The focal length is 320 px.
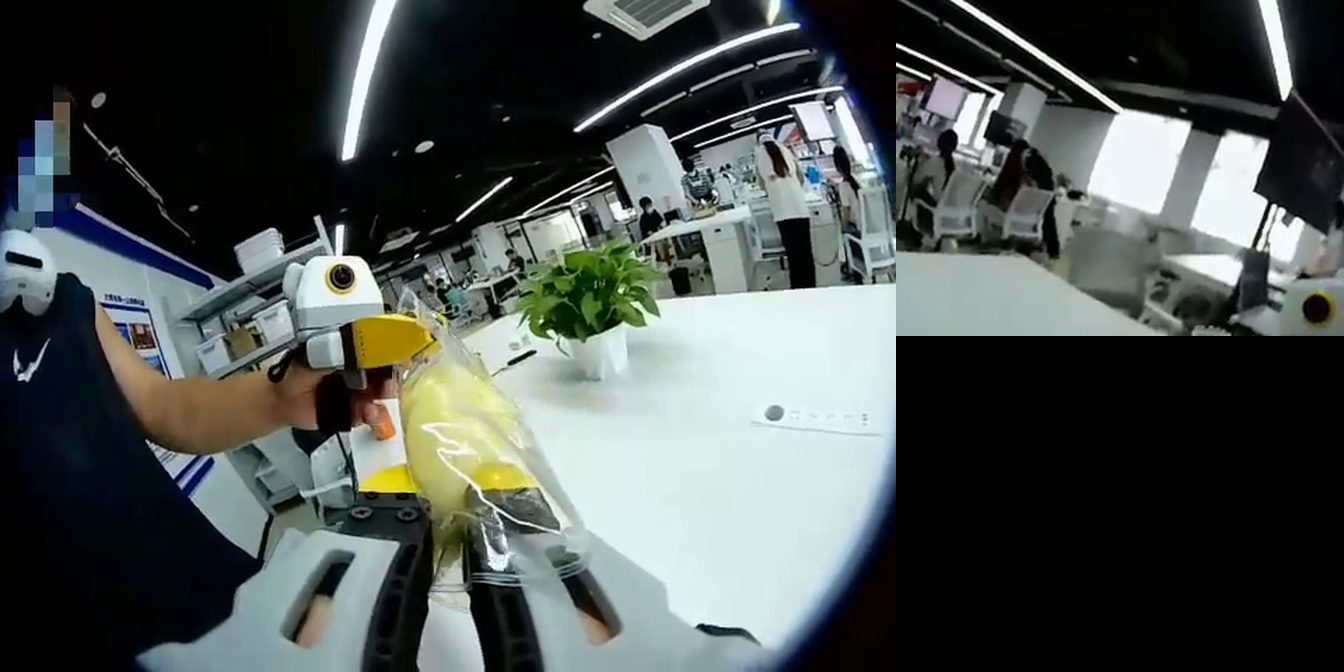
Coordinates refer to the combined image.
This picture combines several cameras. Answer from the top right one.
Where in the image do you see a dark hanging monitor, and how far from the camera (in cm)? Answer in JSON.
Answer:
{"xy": [1300, 165], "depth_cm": 93.9}

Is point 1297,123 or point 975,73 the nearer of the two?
point 1297,123

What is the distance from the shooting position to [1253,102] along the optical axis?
4063 millimetres

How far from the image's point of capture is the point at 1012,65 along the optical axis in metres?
5.513

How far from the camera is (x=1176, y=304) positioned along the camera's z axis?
2.199 m

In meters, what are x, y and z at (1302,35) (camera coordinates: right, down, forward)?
(1.478, -1.227, 2.308)

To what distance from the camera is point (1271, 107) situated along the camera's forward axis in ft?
12.970

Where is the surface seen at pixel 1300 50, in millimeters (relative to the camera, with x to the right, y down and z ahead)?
(1584, -1164, 2513)

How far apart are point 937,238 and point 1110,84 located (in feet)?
12.261

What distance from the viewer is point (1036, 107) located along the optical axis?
6342 millimetres

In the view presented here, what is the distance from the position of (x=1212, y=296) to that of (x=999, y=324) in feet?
6.197

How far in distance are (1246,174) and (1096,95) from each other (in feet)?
9.170

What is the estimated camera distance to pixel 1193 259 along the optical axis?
8.742ft

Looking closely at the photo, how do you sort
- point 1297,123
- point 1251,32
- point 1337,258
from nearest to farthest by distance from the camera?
1. point 1297,123
2. point 1337,258
3. point 1251,32

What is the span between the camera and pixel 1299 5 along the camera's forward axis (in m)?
1.997

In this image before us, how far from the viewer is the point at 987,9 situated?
343.4cm

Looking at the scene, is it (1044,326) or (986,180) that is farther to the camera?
(986,180)

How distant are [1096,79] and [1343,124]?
3817 mm
